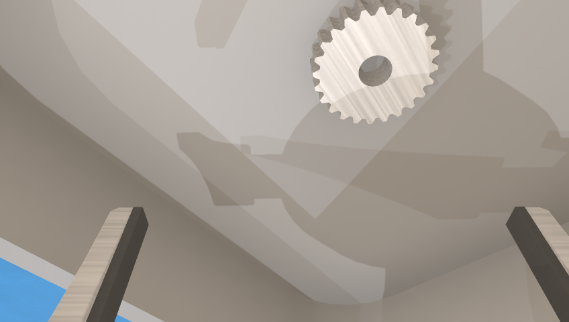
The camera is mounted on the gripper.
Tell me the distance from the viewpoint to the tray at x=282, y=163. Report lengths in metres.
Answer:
0.139 m
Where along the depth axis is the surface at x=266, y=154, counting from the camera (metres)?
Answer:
0.136 m
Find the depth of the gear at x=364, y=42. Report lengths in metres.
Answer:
0.102 m
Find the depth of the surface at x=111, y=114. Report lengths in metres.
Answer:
0.124 m
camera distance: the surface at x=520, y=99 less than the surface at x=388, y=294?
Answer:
yes
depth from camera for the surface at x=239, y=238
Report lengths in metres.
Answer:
0.163 m
